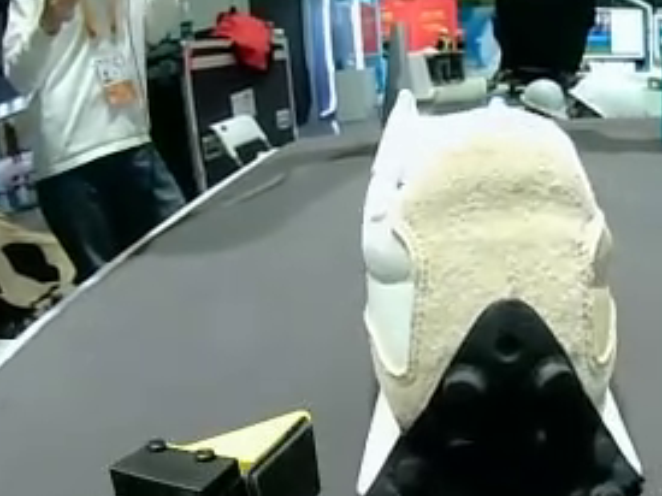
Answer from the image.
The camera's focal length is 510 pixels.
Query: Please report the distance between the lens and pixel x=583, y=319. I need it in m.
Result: about 0.109 metres
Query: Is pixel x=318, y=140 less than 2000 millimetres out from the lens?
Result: yes
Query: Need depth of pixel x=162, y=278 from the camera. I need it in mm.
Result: about 402 millimetres
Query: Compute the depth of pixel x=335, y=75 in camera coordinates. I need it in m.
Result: about 6.167 metres
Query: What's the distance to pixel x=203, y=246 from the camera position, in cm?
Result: about 45.7 centimetres
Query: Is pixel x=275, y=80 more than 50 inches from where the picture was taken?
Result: yes
